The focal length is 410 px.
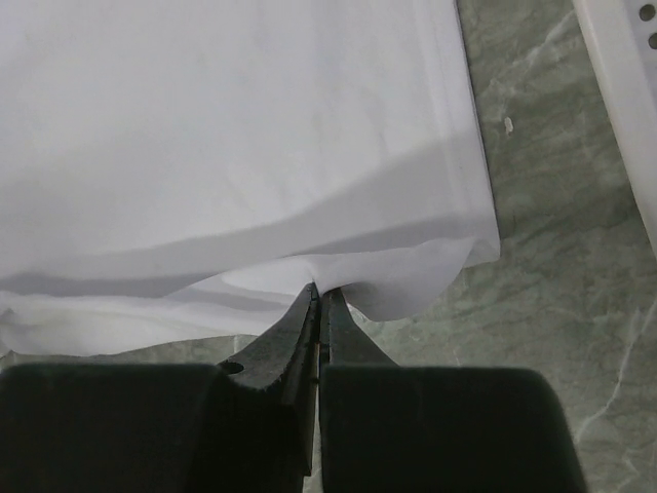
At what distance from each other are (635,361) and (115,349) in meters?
0.35

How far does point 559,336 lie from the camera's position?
0.684 ft

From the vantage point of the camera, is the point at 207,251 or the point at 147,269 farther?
the point at 147,269

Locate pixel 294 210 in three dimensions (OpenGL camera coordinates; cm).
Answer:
(-2.6, 2.1, -24.5)

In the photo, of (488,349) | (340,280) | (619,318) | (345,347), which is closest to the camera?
(345,347)

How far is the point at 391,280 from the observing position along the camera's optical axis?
157mm

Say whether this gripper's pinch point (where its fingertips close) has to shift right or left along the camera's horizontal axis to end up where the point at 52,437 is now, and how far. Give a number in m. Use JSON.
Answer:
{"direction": "left", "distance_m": 0.016}

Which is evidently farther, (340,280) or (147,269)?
(147,269)

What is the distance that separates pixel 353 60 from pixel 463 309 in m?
0.15

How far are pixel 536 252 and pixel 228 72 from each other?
0.20 m

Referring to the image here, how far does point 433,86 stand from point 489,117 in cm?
3.1

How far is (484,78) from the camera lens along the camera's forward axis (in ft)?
0.63

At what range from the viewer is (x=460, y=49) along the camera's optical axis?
19.3 centimetres

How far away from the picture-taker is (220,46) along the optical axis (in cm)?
23.6

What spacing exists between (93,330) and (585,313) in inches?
13.89

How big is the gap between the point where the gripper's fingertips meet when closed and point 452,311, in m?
0.10

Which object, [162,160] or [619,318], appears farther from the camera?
[162,160]

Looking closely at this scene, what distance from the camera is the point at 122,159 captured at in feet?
0.93

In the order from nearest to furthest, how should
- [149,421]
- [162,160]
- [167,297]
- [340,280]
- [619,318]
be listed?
[149,421] → [340,280] → [619,318] → [162,160] → [167,297]

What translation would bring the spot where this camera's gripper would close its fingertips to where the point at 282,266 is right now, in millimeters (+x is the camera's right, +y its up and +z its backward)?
(-28, 5, -102)

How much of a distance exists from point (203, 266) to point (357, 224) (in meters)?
0.12

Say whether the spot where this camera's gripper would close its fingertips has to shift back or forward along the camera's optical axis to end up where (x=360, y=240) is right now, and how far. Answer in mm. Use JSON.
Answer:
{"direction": "forward", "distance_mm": 86}

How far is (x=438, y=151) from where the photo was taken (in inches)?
8.18

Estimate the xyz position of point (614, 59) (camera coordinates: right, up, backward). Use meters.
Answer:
(0.073, 0.048, -0.104)

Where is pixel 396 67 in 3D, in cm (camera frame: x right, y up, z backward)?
(3.1, 9.0, -20.5)

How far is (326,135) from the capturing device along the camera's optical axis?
8.93 inches

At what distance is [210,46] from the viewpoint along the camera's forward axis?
239mm
